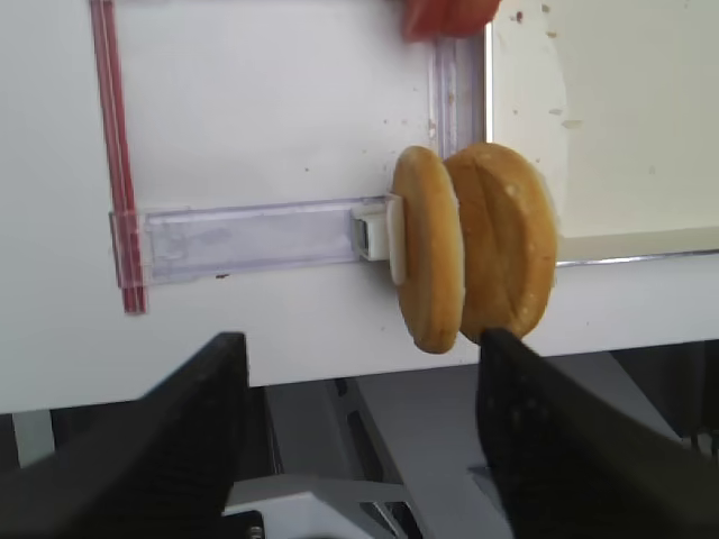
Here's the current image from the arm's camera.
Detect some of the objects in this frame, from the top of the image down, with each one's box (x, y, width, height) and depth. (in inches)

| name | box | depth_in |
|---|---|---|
| red object | [90, 0, 56, 314] | 11.1 |
| white tray | [485, 0, 234, 264] | 12.1 |
| white tray | [0, 1, 719, 412] | 11.2 |
| clear plastic strip | [430, 36, 61, 123] | 11.6 |
| brown bread bun | [445, 144, 112, 200] | 8.7 |
| brown bread bun | [392, 147, 72, 207] | 8.4 |
| white plastic clip | [352, 194, 54, 91] | 10.0 |
| clear plastic strip | [111, 198, 273, 91] | 11.2 |

